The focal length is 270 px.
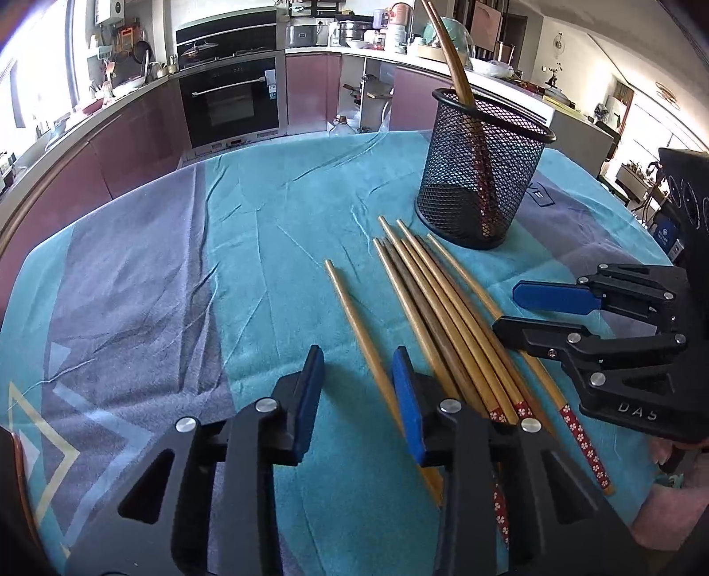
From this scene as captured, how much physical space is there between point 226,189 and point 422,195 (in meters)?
0.16

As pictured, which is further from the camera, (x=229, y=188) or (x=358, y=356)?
(x=229, y=188)

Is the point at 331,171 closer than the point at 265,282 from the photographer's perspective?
No

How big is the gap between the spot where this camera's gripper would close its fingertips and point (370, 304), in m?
0.03

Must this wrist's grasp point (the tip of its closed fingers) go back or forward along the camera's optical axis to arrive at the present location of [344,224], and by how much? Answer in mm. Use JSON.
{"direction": "forward", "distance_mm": 50}

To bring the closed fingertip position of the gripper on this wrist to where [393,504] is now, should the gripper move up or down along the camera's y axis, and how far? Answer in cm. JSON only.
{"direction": "down", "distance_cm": 5.2}

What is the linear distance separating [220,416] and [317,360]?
52mm

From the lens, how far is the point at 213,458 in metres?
0.06

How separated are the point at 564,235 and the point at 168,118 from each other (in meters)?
2.35

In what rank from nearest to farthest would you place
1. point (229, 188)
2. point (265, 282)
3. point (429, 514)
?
1. point (429, 514)
2. point (265, 282)
3. point (229, 188)

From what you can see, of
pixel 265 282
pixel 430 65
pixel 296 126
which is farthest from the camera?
pixel 296 126

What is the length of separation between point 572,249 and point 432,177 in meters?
0.15

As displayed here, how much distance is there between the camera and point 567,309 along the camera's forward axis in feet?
0.41

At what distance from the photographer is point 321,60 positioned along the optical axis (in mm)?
1577

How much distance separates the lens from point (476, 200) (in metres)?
0.15

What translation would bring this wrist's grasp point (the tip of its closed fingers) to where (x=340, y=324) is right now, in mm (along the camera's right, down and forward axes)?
(-8, -16, 3)

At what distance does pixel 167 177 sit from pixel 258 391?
0.751 ft

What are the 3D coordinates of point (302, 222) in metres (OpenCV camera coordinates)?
(-0.036, -0.044, 0.180)

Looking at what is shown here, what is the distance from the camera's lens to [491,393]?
0.355 ft

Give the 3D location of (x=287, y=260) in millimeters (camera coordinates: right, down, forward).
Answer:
(-41, -15, 157)

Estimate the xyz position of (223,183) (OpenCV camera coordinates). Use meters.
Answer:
(-0.114, -0.089, 0.203)

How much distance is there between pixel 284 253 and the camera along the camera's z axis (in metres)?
0.16

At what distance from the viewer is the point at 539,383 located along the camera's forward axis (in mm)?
115

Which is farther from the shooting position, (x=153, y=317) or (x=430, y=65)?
(x=430, y=65)

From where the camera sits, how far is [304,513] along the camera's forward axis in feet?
0.25

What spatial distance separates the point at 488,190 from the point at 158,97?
2159mm

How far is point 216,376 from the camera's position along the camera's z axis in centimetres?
11.0
